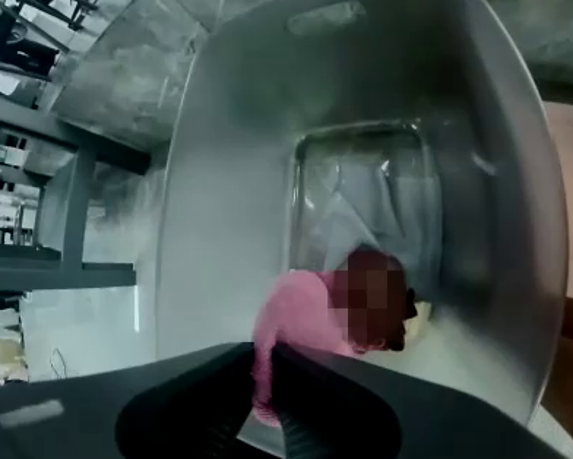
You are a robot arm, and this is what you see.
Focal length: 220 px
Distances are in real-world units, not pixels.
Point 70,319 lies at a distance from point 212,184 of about 129.3 centimetres.
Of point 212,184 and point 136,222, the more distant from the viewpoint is point 136,222.
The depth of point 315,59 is 22.8 centimetres.
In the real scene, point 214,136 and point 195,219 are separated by 9.3 centimetres, point to point.
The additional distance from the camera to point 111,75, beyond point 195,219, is 7.2 centimetres.
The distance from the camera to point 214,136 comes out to 22.0 centimetres.
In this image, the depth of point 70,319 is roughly 79.5 centimetres.
